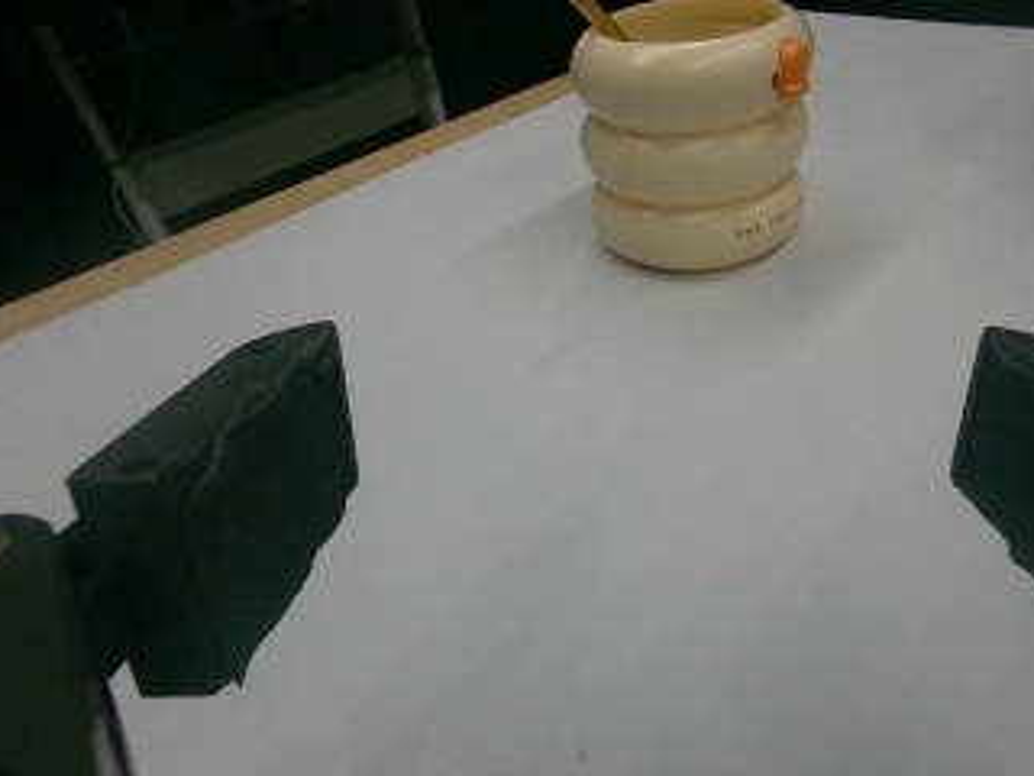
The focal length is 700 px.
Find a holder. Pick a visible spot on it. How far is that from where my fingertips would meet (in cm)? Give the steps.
Where the fingertips would meet: at (667, 400), depth ≈ 11.2 cm
Holder: at (696, 137), depth ≈ 28.6 cm
Forward = object depth − fingertip depth = 28.6 − 11.2 = 17.4 cm
Right of the fingertips ≈ 2.8 cm
Down from the fingertips ≈ -10.4 cm
Total distance = √(forward² + right² + down²) = √(17.4² + 2.8² + (-10.4)²) = 20.5 cm
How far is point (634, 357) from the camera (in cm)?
28.5
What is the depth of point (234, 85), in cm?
165.9
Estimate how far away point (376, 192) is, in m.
0.451
